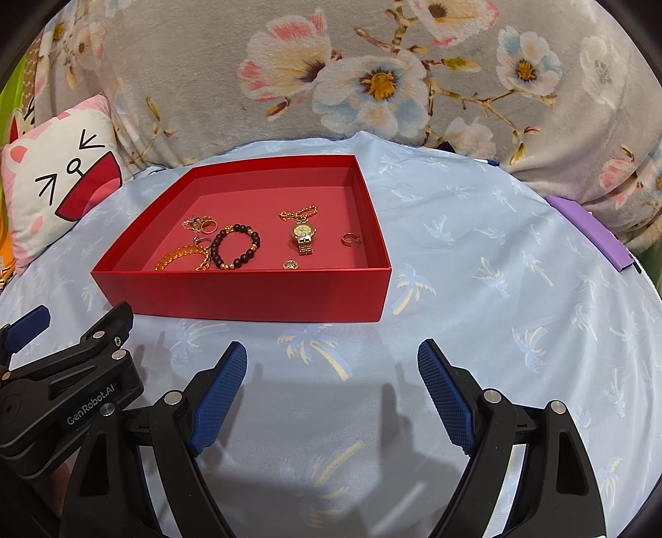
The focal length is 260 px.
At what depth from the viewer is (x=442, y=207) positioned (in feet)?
1.00

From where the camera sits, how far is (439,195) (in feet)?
1.06

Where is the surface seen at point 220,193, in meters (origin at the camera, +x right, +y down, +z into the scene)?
(-0.168, -0.127, 0.344)

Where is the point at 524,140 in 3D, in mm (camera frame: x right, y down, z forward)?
(420, -302, 380)

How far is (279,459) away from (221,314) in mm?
108

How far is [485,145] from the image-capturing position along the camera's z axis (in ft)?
1.39

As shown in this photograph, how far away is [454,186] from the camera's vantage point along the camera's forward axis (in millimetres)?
342

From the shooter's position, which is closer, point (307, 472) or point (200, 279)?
point (307, 472)

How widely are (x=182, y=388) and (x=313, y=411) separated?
87mm

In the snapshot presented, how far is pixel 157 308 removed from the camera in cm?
17.0

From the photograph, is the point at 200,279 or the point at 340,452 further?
the point at 200,279

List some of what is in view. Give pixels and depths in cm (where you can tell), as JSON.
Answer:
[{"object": "red open box", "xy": [248, 294], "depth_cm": 15.9}, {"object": "dark bead bracelet", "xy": [236, 246]}, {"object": "gold bangle", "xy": [182, 259]}, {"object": "gold watch", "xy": [304, 238], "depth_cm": 23.3}, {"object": "gold chain", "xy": [298, 214]}]

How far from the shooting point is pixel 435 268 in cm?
22.5

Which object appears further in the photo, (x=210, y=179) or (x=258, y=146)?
(x=258, y=146)

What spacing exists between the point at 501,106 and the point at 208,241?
569 mm

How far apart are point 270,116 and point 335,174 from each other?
23.2 cm

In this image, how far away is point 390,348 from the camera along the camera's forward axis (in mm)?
164

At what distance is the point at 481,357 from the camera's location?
0.15 m
